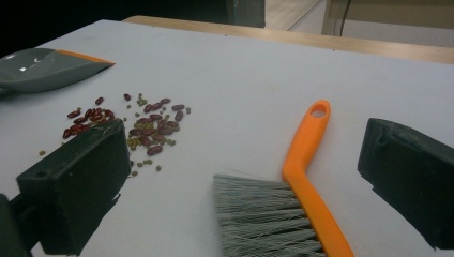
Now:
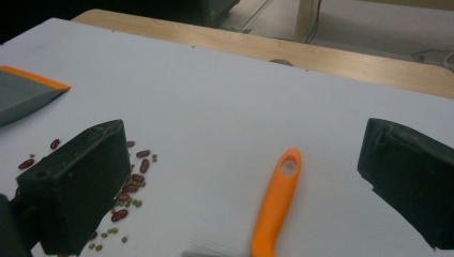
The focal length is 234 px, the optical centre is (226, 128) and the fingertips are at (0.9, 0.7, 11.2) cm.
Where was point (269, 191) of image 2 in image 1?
[300, 128]
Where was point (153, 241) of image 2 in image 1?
[185, 171]
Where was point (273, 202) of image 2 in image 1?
[304, 136]
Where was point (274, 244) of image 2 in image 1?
[306, 169]
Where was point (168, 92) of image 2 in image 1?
[202, 66]
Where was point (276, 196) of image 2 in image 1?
[307, 131]
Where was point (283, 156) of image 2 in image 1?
[313, 105]
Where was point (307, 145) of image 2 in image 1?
[336, 100]
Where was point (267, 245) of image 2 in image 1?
[299, 168]
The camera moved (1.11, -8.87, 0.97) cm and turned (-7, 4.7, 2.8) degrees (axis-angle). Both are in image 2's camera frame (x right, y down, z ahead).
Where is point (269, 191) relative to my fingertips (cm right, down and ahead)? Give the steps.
Match in image 1: (300, 128)
Lens distortion: small
Corrected for the turn = (300, 128) rotated by (7, -4.7, -2.8) degrees = (279, 96)
Disparity in y = 96 - 191 = -95 px
Pixels from centre = 96 - 128 = -32 px
Depth = (focal length * move down - pixels from centre * move ahead) / disparity = (234 * (-8.87) - (-32) * 0.97) / (-95) = (-2075.58 - (-31.04)) / (-95) = -2044.54 / (-95) = 21.5 cm
Right of the camera = (x - centre x) * depth / focal length = (269 - 226) * 21.5 / 234 = 4.0 cm
Down from the camera = (y - centre y) * depth / focal length = (191 - 128) * 21.5 / 234 = 5.8 cm
From the fingertips = (right, down, depth) - fingertips = (4.0, 5.8, 21.5) - (0.9, 0.7, 11.2) = (3.1, 5.1, 10.3) cm
Would the fingertips close on that exact spot? no
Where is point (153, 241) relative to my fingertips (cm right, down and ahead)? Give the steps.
Match in image 1: (185, 171)
Lens distortion: small
Corrected for the turn = (185, 171) rotated by (7, -4.7, -2.8) degrees = (167, 145)
Disparity in y = 145 - 241 = -96 px
Pixels from centre = 145 - 128 = 17 px
Depth = (focal length * move down - pixels from centre * move ahead) / disparity = (234 * (-8.87) - 17 * 0.97) / (-96) = (-2075.58 - 16.49) / (-96) = -2092.07 / (-96) = 21.8 cm
Right of the camera = (x - centre x) * depth / focal length = (153 - 226) * 21.8 / 234 = -6.8 cm
Down from the camera = (y - centre y) * depth / focal length = (241 - 128) * 21.8 / 234 = 10.5 cm
From the fingertips = (right, down, depth) - fingertips = (-6.8, 10.5, 21.8) - (0.9, 0.7, 11.2) = (-7.7, 9.8, 10.6) cm
Would the fingertips close on that exact spot? no
